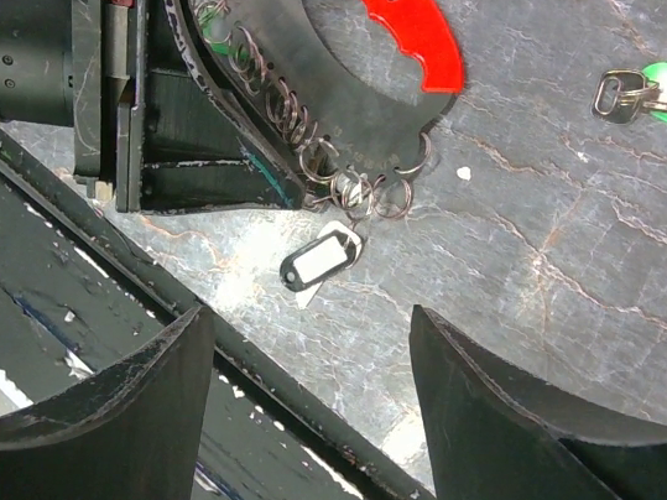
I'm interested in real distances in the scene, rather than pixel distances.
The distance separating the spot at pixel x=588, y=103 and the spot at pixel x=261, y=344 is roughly 21.5 centimetres.
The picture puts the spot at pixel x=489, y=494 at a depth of 8.3 centimetres.
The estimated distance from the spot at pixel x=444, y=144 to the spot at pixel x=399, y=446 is 16.7 centimetres.
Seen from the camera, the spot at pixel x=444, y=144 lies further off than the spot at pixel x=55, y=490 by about 21.8 centimetres.
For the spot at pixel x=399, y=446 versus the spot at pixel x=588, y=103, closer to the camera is the spot at pixel x=588, y=103.
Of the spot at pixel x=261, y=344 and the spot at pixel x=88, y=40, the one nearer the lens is the spot at pixel x=88, y=40.
